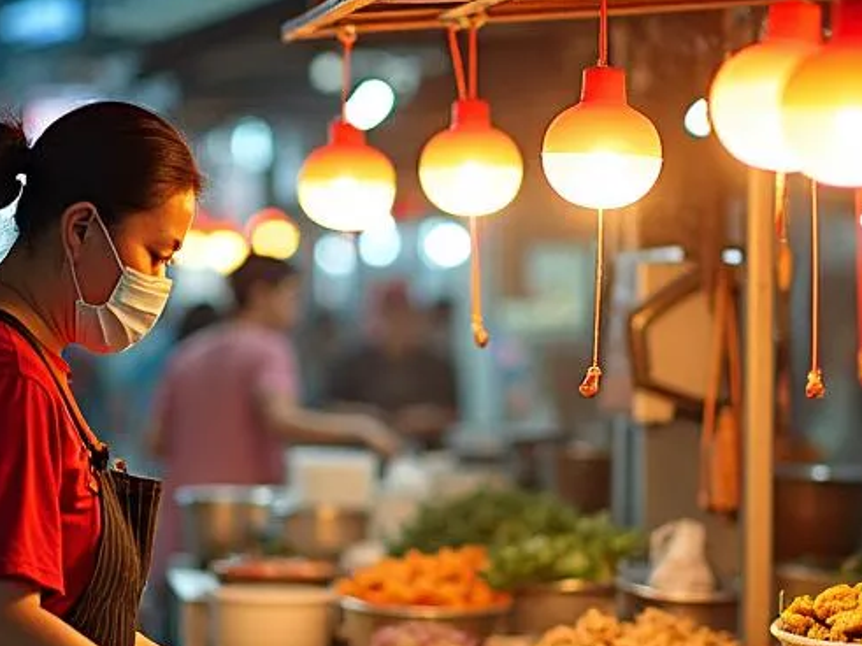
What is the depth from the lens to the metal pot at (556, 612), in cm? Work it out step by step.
Edges: (511, 621), (611, 584)
Physical size across the view ~ 33.4 cm
Apparent size = sqrt((611 - 511)**2 + (621 - 584)**2) = 107 px
Focal length ~ 2560 px
Distance from the camera = focal length * physical size / apparent size = 2560 * 33.4 / 107 = 799.1 cm
